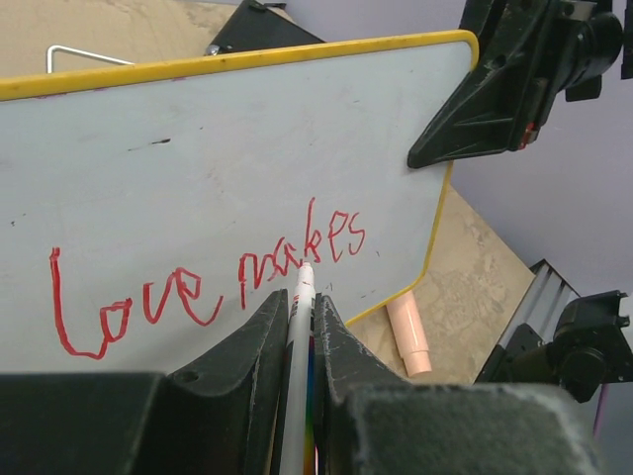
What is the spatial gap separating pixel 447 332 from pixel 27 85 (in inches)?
18.05

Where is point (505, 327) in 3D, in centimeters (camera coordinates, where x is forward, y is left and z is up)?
(53.4, -25.5, -12.0)

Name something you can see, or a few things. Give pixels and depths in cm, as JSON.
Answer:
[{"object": "marker", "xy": [300, 317], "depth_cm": 12.8}]

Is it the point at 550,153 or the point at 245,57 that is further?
the point at 550,153

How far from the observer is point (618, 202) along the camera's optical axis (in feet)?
1.91

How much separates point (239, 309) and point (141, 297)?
0.06m

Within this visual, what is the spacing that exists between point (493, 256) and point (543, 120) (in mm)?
394

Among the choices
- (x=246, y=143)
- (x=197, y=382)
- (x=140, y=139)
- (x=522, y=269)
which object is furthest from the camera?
(x=522, y=269)

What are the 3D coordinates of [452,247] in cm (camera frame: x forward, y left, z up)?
(58.1, -19.6, -1.1)

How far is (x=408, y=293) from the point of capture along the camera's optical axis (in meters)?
0.43

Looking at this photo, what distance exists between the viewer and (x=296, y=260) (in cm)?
23.6

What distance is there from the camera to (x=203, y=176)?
17.1 cm

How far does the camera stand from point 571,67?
262mm

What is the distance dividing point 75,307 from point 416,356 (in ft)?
1.05

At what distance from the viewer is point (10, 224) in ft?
0.44

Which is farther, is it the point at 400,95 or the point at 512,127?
the point at 512,127

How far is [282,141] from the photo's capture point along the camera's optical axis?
7.43 inches

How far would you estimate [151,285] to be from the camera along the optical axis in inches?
7.10
